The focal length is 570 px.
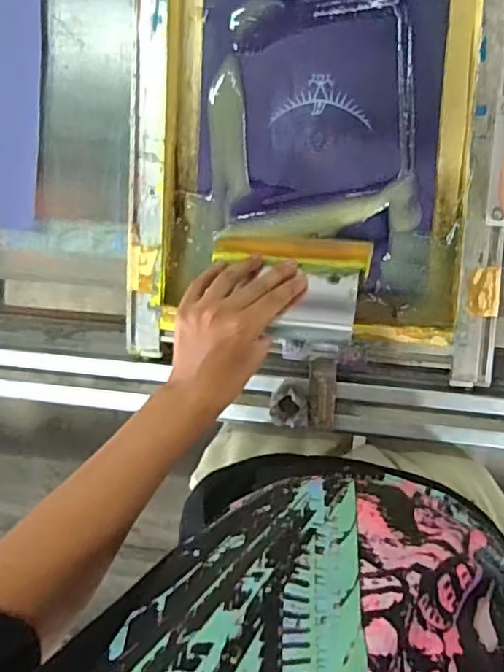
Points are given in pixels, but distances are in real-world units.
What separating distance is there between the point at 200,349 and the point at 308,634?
0.799 ft

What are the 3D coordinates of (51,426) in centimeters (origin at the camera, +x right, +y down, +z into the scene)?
(-55.3, 23.9, 168.2)

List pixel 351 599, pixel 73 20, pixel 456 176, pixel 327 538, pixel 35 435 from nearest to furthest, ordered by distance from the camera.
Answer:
pixel 351 599, pixel 327 538, pixel 456 176, pixel 73 20, pixel 35 435

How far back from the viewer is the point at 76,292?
1.585 m

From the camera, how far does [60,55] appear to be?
0.597 m

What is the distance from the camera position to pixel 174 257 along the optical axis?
0.609 metres

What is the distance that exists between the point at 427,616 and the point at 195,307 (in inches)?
11.55

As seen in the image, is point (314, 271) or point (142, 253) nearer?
point (314, 271)

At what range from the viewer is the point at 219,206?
23.27 inches

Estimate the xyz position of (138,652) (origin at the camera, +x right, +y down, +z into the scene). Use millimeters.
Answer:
(-55, 154, 308)

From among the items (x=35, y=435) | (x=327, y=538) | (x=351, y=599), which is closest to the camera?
(x=351, y=599)

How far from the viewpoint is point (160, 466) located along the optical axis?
473 mm

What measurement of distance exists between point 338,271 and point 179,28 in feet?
0.986

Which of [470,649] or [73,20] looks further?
[73,20]

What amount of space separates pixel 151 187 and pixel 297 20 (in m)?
0.224

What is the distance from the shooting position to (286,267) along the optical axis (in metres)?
0.543

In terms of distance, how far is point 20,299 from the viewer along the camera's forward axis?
62.37 inches

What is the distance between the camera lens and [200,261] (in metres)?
0.601

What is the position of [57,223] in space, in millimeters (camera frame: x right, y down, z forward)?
(-216, -130, 646)

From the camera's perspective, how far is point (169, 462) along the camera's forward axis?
47.7 centimetres

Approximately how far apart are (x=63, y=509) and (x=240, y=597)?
173mm

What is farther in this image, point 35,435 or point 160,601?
point 35,435

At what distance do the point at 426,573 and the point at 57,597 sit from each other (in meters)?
0.251
